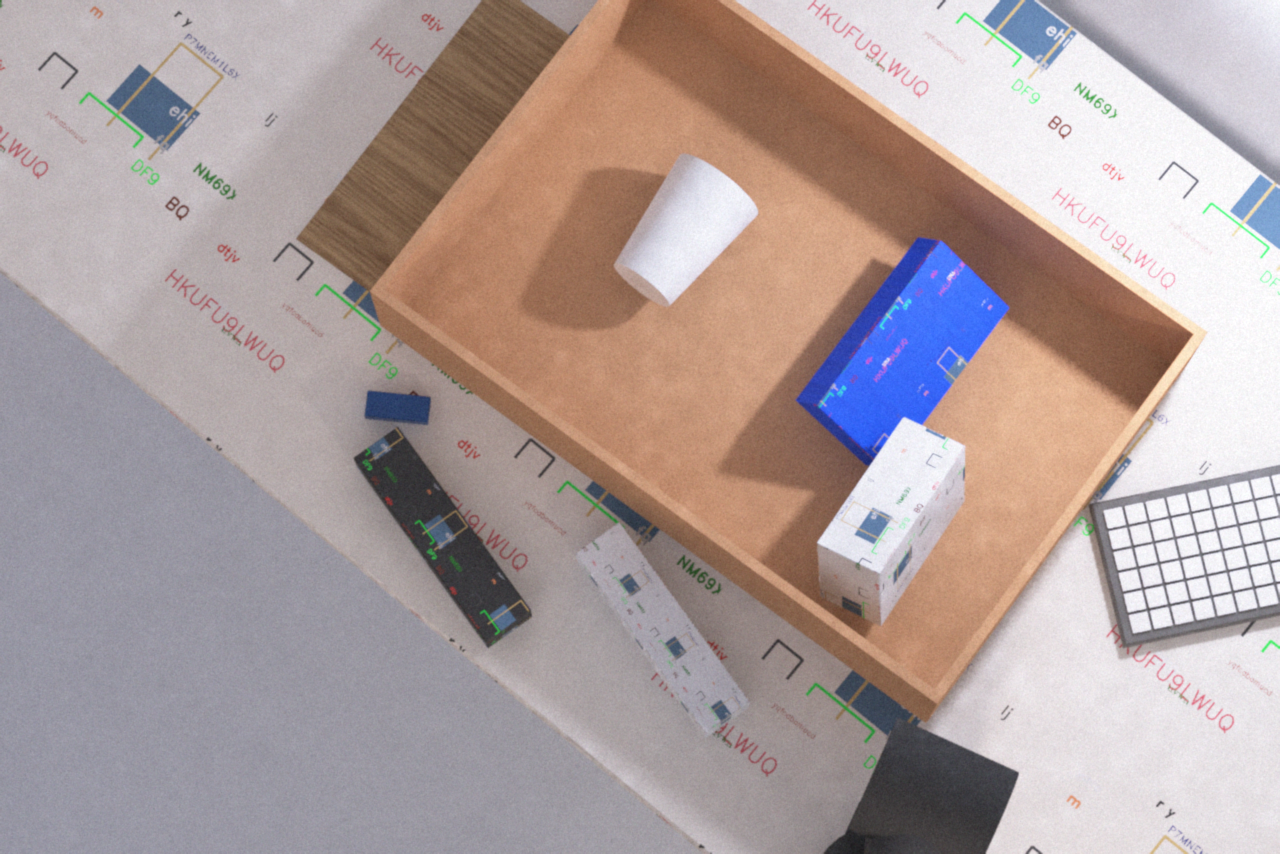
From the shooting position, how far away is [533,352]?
309.0 centimetres

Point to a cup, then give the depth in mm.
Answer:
(684,229), 3032 mm

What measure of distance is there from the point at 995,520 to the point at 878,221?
291mm

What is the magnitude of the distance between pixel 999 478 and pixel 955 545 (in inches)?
2.85

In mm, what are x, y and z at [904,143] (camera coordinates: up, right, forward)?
(249, 232, 3041)

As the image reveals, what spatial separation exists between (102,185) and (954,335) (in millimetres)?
779

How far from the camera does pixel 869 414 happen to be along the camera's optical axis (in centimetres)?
301.6

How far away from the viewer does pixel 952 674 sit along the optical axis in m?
2.91

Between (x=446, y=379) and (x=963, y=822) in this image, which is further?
(x=446, y=379)

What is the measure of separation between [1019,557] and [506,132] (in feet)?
1.92

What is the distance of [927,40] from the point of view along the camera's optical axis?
124.24 inches

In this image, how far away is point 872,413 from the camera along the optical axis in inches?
118.77

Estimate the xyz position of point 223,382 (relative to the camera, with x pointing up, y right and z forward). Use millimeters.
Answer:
(40, -371, 3089)

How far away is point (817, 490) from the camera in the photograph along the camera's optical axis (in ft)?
10.04

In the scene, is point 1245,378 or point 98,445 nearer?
point 1245,378

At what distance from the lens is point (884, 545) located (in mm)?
2922

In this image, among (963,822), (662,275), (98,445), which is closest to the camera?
(963,822)

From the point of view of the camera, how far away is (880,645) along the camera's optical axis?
3.03 metres
